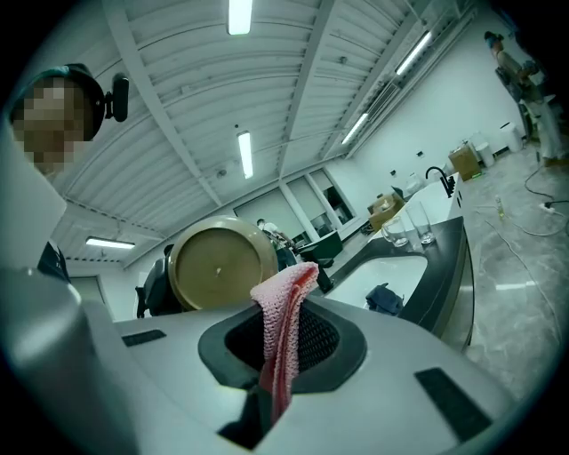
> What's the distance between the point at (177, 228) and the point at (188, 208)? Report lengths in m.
~0.73 m
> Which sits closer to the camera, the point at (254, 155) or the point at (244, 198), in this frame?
the point at (254, 155)
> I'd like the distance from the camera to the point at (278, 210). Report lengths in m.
~4.04 m
